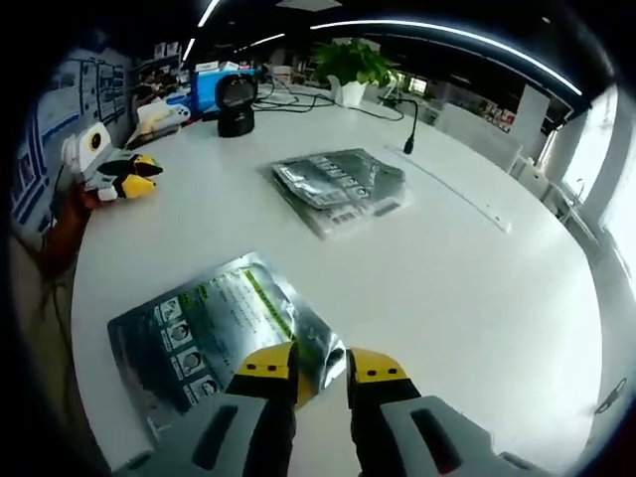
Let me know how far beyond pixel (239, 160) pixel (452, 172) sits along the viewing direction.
10 centimetres
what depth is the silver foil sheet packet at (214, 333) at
11 centimetres
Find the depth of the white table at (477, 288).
17 centimetres
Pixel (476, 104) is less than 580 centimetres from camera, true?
Yes
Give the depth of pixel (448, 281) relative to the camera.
17 centimetres
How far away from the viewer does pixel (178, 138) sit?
35 centimetres
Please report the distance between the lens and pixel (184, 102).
47 centimetres
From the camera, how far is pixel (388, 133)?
49 centimetres
